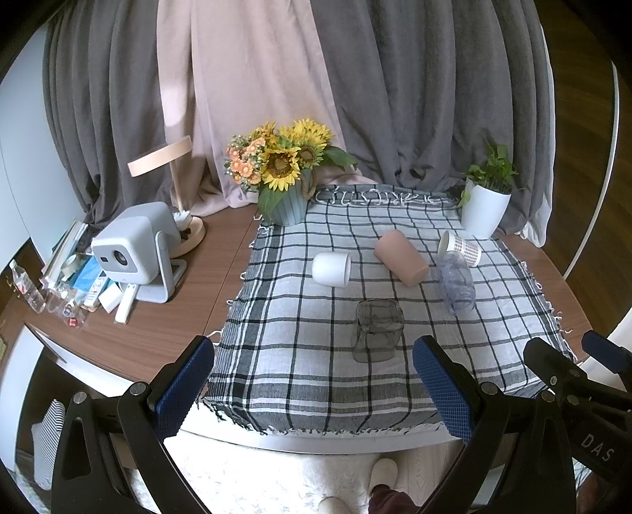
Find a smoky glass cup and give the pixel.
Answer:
(377, 330)

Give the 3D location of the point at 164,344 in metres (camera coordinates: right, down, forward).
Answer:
(-0.287, 0.148, 0.388)

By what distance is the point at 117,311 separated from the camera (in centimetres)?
44.7

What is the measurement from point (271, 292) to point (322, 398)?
0.767 feet

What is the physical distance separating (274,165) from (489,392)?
1.690 feet

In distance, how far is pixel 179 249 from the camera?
0.573m

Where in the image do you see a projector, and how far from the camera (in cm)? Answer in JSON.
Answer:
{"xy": [132, 247], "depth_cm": 35.2}

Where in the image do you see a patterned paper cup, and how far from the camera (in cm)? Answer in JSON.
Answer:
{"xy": [460, 247], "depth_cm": 46.9}

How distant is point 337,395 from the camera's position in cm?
31.6

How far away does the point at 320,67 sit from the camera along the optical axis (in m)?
0.516

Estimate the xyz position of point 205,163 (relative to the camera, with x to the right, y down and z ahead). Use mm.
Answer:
(-363, -353, 705)

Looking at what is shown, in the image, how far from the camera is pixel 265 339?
15.55 inches

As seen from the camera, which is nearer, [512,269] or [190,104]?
[512,269]

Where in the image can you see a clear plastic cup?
(456, 284)

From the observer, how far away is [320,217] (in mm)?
680

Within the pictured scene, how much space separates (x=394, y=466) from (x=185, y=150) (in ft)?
4.264

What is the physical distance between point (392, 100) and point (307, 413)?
725mm

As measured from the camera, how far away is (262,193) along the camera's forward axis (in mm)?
538

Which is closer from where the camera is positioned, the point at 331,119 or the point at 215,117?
the point at 215,117

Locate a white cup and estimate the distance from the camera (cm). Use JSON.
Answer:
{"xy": [331, 269], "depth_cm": 43.9}

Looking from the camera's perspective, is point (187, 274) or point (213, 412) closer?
point (213, 412)

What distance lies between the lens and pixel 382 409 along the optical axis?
29.3 centimetres

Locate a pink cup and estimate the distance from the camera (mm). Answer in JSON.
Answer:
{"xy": [401, 257], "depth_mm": 453}
